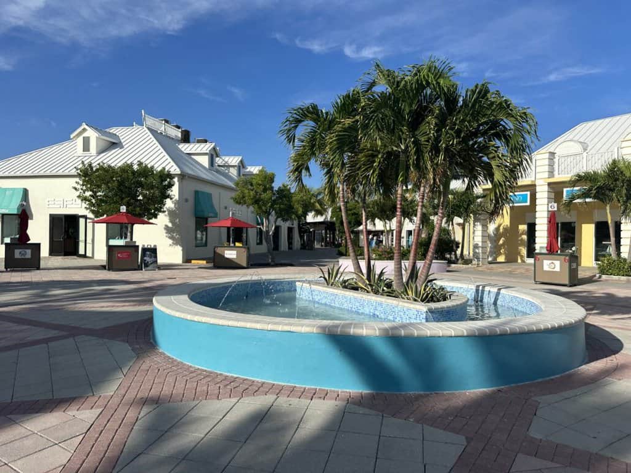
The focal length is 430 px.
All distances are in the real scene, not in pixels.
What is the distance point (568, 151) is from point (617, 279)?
8.80m

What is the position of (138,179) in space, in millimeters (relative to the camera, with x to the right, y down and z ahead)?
(-8152, -2632, 19844)

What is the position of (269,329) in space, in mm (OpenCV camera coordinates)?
(-499, 1007, 4668)

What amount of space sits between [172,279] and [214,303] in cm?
644

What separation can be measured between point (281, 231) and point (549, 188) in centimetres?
2333

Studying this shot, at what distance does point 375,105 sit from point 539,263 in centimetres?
1104

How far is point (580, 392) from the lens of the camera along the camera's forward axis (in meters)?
4.55

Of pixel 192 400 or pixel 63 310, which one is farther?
pixel 63 310

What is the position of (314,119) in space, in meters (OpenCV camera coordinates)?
(-0.02, -2.77, 10.13)

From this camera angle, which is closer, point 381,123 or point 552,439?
point 552,439

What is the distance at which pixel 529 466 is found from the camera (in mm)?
3084

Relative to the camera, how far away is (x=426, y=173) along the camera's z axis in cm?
767

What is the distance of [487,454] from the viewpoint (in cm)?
324

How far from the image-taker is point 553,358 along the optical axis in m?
5.01

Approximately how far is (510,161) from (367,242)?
3.83 m

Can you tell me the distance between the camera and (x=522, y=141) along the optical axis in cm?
752

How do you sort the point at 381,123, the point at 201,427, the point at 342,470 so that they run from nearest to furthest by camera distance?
the point at 342,470, the point at 201,427, the point at 381,123

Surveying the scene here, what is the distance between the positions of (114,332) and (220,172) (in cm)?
2575

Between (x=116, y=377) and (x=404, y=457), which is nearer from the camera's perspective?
(x=404, y=457)

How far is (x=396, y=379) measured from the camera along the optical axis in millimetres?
4410

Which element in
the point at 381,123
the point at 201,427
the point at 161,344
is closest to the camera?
the point at 201,427

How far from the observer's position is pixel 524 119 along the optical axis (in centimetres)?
748

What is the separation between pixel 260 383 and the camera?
4.68 metres
